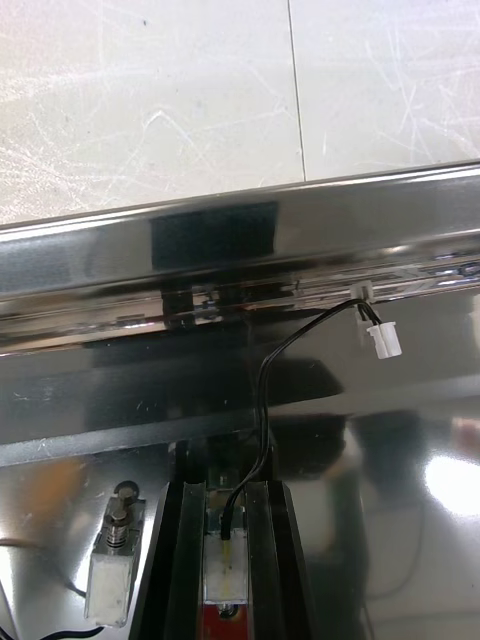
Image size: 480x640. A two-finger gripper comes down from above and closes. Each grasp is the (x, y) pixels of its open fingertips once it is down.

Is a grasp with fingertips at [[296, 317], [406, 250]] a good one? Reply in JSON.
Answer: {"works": false, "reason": "slips"}

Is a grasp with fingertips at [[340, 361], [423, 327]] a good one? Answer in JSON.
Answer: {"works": true}

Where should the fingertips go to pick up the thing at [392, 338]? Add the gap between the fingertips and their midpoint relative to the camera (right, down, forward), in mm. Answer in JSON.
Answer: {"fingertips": [[337, 348], [417, 311]], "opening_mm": 22, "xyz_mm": [37, 5, 98]}

